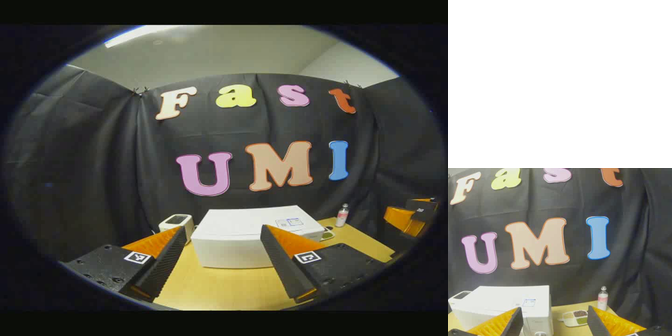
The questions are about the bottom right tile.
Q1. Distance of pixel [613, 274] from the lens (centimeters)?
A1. ~80.0 cm

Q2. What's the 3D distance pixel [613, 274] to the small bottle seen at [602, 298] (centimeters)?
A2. ~22.1 cm

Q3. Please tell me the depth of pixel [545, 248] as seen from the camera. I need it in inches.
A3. ~29.1 in

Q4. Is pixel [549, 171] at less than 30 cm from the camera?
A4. no

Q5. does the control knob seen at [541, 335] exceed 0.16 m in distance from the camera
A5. yes

